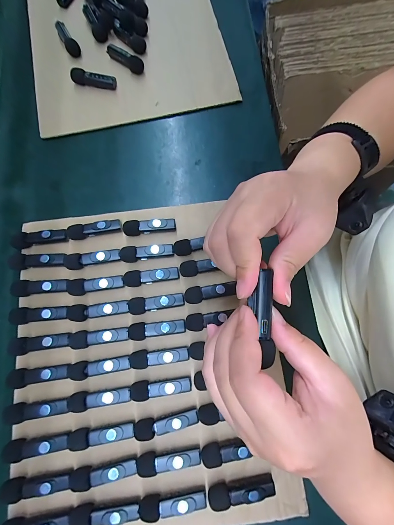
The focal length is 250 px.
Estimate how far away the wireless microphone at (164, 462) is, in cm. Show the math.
Opposite edges: (136, 466), (200, 455)
Physical size across the view ~ 6.6 cm
Apparent size = sqrt((200 - 136)**2 + (466 - 455)**2) = 65 px
Depth = focal length * physical size / apparent size = 250 * 6.6 / 65 = 25.4 cm
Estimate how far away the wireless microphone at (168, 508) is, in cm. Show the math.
Opposite edges: (138, 510), (206, 503)
Physical size across the view ~ 6.7 cm
Apparent size = sqrt((206 - 138)**2 + (510 - 503)**2) = 68 px
Depth = focal length * physical size / apparent size = 250 * 6.7 / 68 = 24.6 cm
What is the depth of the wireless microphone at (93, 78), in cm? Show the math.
Opposite edges: (70, 74), (116, 86)
Physical size across the view ~ 7.1 cm
Apparent size = sqrt((116 - 70)**2 + (86 - 74)**2) = 48 px
Depth = focal length * physical size / apparent size = 250 * 7.1 / 48 = 37.0 cm
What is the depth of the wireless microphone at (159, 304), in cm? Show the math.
Opposite edges: (128, 307), (184, 301)
Physical size across the view ~ 6.6 cm
Apparent size = sqrt((184 - 128)**2 + (307 - 301)**2) = 56 px
Depth = focal length * physical size / apparent size = 250 * 6.6 / 56 = 29.5 cm
